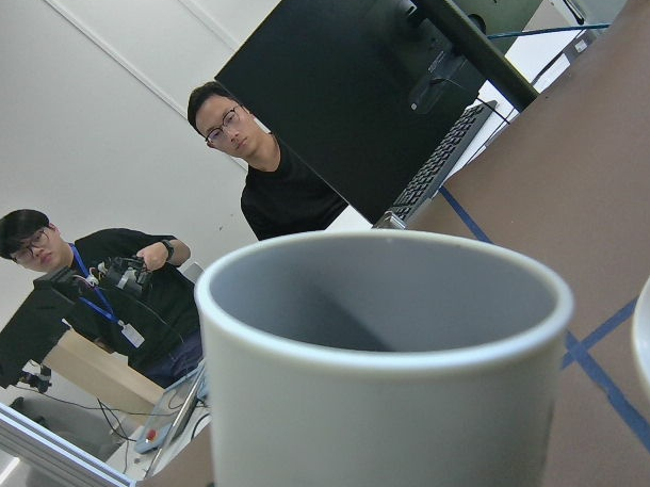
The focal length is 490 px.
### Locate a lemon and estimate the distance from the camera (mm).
can't see any lemon

### When you look at this picture and think about how far things are from the camera, which would you say is nearer, the point at (x=92, y=82) or the point at (x=217, y=341)?
the point at (x=217, y=341)

### How far does the point at (x=585, y=473) lie from the point of view of this shot?
approximately 291 mm

### Locate any cup and estimate the distance from the camera (mm).
(x=389, y=389), 88 mm

